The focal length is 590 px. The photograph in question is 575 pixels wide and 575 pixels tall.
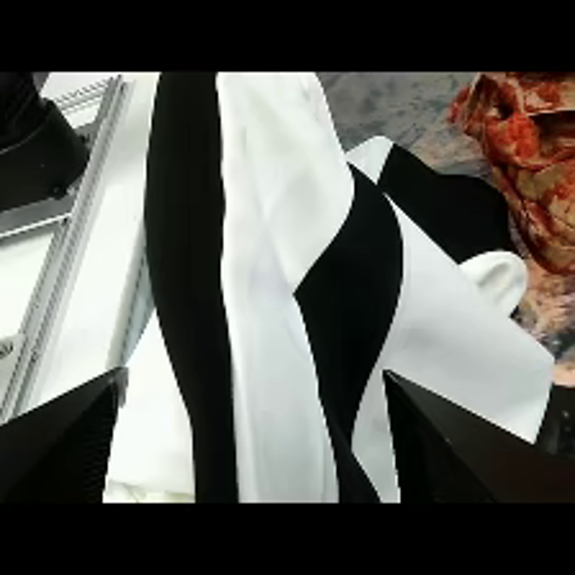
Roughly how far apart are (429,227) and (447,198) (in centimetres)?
3.7

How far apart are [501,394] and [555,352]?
2.57 inches

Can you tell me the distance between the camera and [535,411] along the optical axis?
14.54 inches

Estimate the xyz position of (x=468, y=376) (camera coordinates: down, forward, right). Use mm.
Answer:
(34, 349, 130)

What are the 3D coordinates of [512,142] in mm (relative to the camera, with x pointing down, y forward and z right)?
(-133, 443, 197)

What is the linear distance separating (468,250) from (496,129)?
9.9 cm

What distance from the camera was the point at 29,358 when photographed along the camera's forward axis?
0.582 metres

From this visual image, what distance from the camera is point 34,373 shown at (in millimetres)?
576

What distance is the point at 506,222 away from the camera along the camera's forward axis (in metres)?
0.455

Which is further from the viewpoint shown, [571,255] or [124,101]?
[124,101]

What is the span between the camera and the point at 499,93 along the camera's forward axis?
467 mm

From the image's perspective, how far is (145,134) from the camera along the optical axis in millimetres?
780

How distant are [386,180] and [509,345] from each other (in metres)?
0.189

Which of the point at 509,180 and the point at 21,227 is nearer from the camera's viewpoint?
the point at 509,180

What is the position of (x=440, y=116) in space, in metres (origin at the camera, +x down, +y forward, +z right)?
(-0.200, 0.583, 0.188)

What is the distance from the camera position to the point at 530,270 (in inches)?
17.13

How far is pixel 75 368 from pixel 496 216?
39.0cm

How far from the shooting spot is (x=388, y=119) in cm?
61.6

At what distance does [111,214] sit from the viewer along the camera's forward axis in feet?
2.272

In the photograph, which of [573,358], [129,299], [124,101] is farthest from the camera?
[124,101]

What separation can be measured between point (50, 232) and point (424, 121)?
44.9 centimetres

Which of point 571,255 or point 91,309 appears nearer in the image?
point 571,255

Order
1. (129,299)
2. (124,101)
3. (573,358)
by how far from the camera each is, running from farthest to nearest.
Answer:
(124,101) > (129,299) > (573,358)
